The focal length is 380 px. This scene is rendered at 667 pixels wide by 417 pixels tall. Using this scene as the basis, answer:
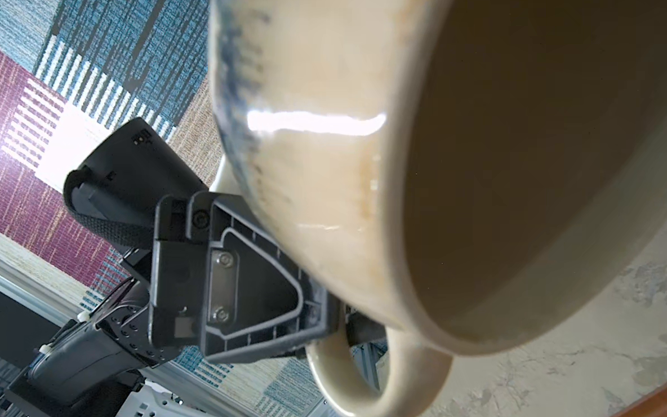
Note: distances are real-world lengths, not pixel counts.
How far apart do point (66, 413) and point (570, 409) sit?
499 millimetres

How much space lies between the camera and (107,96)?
0.613 meters

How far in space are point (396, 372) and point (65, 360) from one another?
385mm

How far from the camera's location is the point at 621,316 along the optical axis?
35.5 centimetres

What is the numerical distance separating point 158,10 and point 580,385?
2.270 ft

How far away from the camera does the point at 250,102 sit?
0.191 ft

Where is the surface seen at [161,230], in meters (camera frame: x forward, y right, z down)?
(0.168, -0.077, 0.010)

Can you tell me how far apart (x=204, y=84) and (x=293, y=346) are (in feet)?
1.876

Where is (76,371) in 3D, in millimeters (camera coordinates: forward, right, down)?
(344, -247, 147)

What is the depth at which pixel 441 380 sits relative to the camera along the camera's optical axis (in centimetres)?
9.0

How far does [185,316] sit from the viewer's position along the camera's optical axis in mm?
167

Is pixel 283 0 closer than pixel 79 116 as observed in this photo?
Yes

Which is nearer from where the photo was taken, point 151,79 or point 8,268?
point 151,79

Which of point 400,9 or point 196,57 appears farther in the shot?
point 196,57

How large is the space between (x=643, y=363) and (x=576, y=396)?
2.39 inches

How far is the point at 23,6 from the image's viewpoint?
1.894 feet

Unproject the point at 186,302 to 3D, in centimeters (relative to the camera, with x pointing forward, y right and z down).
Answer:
(16.7, -6.7, 4.0)

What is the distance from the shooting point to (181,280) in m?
0.166

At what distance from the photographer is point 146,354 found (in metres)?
0.291

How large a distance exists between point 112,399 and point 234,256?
357mm

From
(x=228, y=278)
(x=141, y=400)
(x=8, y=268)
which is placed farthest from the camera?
(x=8, y=268)

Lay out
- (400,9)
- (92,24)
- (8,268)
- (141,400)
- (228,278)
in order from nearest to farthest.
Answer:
1. (400,9)
2. (228,278)
3. (141,400)
4. (92,24)
5. (8,268)

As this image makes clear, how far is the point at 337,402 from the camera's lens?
106mm
